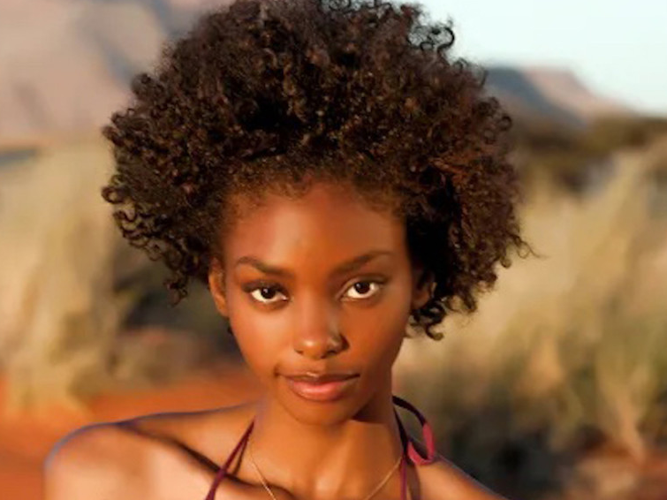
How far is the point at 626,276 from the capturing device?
9.03m

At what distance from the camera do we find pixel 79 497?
242 cm

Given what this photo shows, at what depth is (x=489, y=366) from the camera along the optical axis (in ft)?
25.6

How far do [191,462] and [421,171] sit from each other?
58 cm

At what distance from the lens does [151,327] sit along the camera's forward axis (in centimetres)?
989

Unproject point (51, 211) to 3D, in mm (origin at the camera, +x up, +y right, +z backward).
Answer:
(239, -1754, -9769)

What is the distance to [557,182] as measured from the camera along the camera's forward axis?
20580mm

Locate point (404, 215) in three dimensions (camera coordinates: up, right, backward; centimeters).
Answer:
(5, 10, -222)

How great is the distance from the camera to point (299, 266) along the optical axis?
6.89 feet

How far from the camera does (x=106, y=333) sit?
906 cm

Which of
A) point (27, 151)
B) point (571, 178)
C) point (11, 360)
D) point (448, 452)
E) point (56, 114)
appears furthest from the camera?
point (56, 114)

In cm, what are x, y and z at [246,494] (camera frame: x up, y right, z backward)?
(-36, -13, -235)

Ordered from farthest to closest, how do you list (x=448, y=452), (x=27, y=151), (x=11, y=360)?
(x=27, y=151) > (x=11, y=360) > (x=448, y=452)

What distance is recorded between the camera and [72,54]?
78.6m

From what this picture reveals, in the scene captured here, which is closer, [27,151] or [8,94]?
[27,151]

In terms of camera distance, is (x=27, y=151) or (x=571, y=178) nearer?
(x=571, y=178)

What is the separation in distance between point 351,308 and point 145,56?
75.3m

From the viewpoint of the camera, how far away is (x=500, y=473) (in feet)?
24.0

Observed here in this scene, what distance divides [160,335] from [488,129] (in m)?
7.46

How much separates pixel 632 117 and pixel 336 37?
2330cm

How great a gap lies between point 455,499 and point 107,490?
536mm

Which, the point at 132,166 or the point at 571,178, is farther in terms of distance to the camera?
the point at 571,178

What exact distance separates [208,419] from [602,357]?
18.3ft
